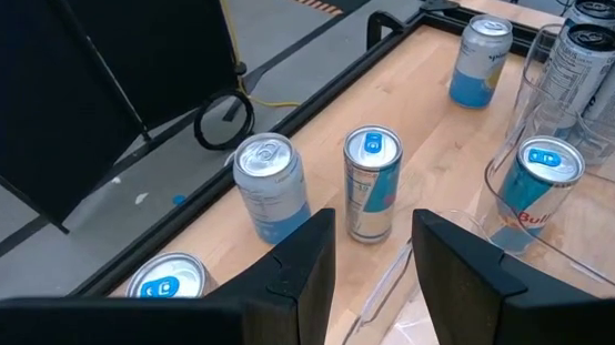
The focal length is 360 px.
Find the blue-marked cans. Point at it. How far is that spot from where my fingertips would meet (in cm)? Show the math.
Where the fingertips would meet: pixel (380, 225), depth ≈ 11.0 cm
Blue-marked cans: pixel (371, 182), depth ≈ 31.9 cm
Forward = object depth − fingertip depth = 31.9 − 11.0 = 20.9 cm
Right of the fingertips ≈ 1.1 cm
Down from the fingertips ≈ -0.2 cm
Straight-line distance = √(forward² + right² + down²) = √(20.9² + 1.1² + (-0.2)²) = 20.9 cm
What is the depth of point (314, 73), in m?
2.10
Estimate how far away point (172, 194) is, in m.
1.51
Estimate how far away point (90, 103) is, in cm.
143.8
